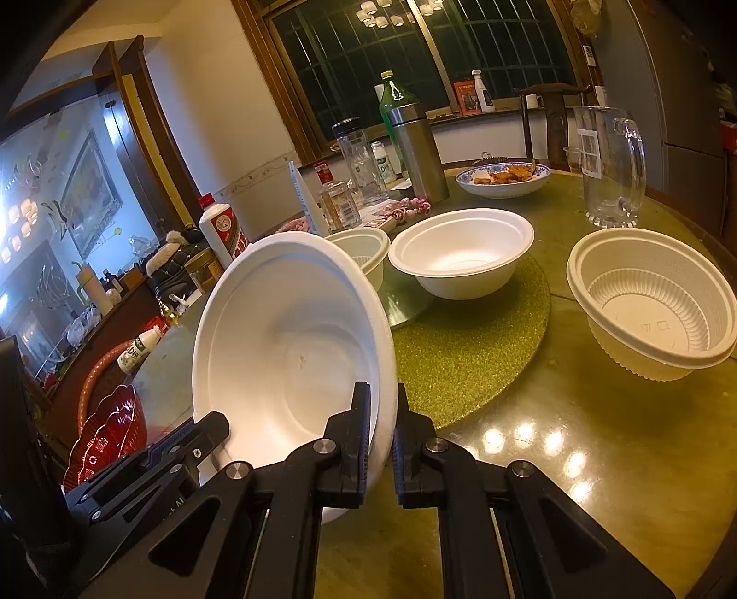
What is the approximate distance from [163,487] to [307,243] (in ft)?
0.411

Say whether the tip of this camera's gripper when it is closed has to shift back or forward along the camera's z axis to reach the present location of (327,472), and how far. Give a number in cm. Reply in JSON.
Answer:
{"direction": "back", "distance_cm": 5.8}

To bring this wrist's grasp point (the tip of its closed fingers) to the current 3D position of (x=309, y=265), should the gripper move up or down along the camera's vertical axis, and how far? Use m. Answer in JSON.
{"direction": "up", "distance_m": 0.065}

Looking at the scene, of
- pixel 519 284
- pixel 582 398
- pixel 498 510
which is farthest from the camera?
pixel 519 284

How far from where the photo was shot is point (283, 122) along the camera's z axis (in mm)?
1318

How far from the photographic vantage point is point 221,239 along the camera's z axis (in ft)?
1.559

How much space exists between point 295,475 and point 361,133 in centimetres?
62.0

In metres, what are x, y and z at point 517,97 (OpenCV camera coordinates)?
(0.794, -1.237, 1.082)

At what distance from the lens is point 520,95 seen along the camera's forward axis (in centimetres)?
91.3

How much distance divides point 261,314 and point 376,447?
0.121 metres

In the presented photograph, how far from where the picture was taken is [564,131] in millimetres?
822

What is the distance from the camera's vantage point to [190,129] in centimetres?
131.3

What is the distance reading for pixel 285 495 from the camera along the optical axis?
5.7 cm

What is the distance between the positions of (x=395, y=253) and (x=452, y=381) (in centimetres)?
12.5

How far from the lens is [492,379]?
0.186 metres

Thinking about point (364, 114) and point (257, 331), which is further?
point (364, 114)

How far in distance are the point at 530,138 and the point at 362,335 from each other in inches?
57.63

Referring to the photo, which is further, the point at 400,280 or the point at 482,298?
the point at 400,280

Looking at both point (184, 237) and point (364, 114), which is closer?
point (184, 237)

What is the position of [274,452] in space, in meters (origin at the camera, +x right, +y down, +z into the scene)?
(-0.064, 0.084, 0.155)

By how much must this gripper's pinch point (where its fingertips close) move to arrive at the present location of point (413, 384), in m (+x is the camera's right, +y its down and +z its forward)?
(0.026, 0.013, 0.076)

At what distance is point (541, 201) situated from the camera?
393mm

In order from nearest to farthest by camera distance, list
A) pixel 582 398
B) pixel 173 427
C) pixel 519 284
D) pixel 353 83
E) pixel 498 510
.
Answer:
pixel 498 510 → pixel 582 398 → pixel 519 284 → pixel 173 427 → pixel 353 83

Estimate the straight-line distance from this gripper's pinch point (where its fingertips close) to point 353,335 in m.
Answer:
0.045

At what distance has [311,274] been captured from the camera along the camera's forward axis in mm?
154

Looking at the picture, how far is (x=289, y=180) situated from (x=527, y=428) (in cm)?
180.5

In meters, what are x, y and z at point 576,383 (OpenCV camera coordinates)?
(0.146, 0.048, 0.166)
